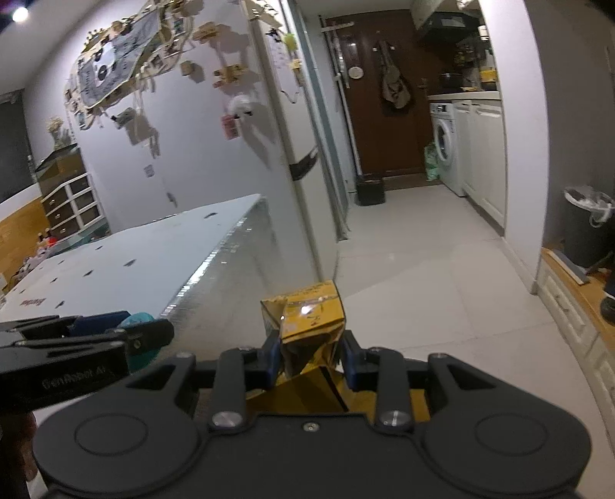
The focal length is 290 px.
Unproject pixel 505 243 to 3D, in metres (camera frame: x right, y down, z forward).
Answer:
(1.107, -0.131, 1.383)

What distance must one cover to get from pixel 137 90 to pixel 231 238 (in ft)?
3.79

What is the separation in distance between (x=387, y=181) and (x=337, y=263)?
1.57 m

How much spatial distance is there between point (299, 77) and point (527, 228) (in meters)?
1.38

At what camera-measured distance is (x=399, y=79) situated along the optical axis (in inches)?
95.28

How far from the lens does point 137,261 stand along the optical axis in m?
0.44

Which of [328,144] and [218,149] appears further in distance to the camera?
[328,144]

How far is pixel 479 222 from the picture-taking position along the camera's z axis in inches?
70.46

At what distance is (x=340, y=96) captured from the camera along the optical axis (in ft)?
8.14

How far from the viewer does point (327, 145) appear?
1782 millimetres

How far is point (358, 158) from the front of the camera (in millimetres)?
2927

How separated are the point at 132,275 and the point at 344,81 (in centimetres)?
282.1

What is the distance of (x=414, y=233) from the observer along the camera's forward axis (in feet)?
6.15

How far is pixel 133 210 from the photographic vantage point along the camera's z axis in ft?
4.24

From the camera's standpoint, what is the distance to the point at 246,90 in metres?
0.93

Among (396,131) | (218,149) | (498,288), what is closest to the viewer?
(218,149)

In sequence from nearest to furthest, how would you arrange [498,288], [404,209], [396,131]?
[498,288]
[404,209]
[396,131]

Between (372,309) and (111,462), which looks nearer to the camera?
(111,462)

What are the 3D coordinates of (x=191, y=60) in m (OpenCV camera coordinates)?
(-0.501, -0.845, 0.865)

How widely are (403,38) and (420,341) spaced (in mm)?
2968

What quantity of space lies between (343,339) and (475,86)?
3008mm

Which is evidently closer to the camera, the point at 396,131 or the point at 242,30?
the point at 242,30

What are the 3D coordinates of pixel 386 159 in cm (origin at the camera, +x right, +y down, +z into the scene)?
(78.4, -117.1, 289.6)
